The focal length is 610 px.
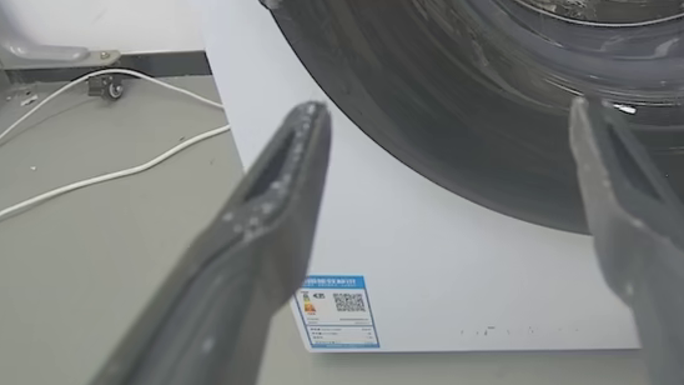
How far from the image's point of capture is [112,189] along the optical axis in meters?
1.04

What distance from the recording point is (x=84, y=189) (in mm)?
1052

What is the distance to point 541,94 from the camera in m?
0.40

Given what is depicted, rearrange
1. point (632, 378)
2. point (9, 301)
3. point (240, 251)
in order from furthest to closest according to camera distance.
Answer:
point (9, 301)
point (632, 378)
point (240, 251)

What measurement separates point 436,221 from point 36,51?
1.02m

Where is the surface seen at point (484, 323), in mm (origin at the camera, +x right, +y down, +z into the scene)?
(138, 125, 604)

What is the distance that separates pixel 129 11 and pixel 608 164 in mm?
1199

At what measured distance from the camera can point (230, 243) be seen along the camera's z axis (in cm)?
8.4

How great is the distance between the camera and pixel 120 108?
121.6 centimetres

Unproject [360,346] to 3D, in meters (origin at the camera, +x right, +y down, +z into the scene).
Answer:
(0.022, 0.153, 0.664)

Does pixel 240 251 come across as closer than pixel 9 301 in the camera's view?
Yes

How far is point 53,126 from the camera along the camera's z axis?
1215 mm

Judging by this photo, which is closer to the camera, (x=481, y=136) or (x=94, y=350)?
(x=481, y=136)

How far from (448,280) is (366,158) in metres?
0.16

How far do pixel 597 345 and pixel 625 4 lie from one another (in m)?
0.36

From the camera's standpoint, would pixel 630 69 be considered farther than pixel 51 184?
No

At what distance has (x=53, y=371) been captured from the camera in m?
0.80

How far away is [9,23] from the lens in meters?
1.22

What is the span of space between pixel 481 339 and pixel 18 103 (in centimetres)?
106.6

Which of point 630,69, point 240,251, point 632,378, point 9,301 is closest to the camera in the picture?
point 240,251

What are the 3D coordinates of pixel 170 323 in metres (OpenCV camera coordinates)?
(-0.018, 0.014, 0.075)

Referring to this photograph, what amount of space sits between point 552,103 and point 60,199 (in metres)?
0.86

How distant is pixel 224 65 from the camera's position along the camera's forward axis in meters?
0.45
